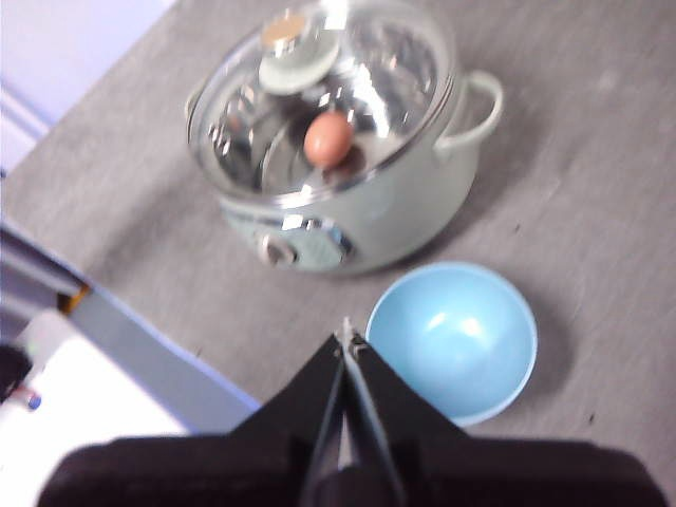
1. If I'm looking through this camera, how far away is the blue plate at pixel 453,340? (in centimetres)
38.5 cm
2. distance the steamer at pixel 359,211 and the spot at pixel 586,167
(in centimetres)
22.4 cm
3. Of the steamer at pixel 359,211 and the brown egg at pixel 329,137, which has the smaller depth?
the steamer
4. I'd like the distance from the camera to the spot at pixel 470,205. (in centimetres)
45.3 cm
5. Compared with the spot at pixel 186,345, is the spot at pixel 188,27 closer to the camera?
no
